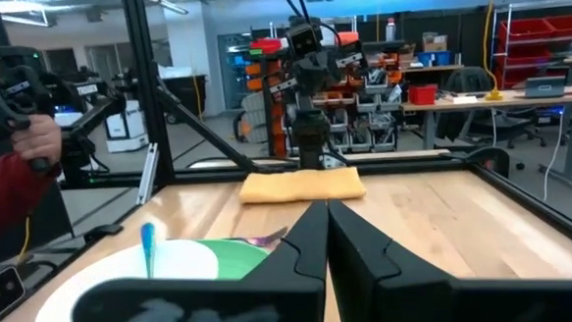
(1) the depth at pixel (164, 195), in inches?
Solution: Around 28.5in.
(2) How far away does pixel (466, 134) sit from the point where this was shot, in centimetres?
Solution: Around 288.9cm.
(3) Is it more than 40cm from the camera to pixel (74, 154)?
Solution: Yep.
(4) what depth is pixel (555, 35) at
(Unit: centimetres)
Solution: Around 341.4cm.
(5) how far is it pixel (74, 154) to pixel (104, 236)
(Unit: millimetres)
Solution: Around 334mm.
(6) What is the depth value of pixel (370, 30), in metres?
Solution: Around 4.053m.
